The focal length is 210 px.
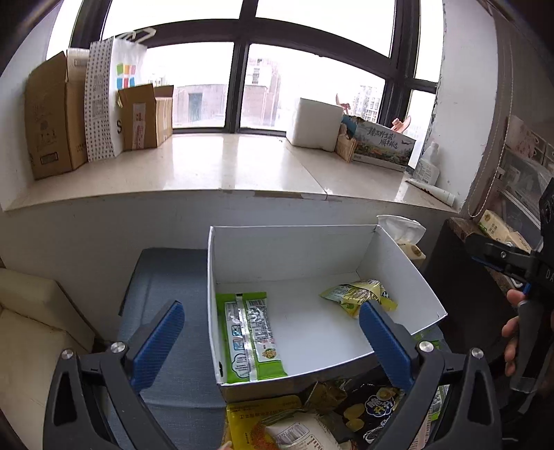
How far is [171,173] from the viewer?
0.40m

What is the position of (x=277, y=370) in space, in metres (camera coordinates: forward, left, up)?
(0.237, -0.006, -0.167)

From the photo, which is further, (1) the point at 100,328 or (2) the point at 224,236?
(1) the point at 100,328

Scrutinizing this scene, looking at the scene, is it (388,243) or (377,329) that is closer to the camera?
(377,329)

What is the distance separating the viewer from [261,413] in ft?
0.59

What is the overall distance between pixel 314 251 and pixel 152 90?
2.009ft

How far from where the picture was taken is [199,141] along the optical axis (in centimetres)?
62.4

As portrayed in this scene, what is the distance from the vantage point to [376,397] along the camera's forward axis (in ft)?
0.64

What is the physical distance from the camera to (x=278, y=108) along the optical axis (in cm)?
78.0

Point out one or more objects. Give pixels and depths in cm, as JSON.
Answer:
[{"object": "flat green packet", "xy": [249, 333], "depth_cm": 27.3}, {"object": "crumpled yellow-green packet", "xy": [356, 294], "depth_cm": 31.4}]

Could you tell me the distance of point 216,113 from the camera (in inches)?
29.26

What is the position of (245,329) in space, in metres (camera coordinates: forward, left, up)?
(0.277, 0.039, -0.125)

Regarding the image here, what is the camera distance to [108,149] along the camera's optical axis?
453mm

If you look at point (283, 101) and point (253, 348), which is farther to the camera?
point (283, 101)

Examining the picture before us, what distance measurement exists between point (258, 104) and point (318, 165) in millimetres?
457

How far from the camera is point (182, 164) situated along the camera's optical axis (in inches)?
17.27

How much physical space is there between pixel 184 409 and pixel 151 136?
2.228 ft

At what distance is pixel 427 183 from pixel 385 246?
0.51 m
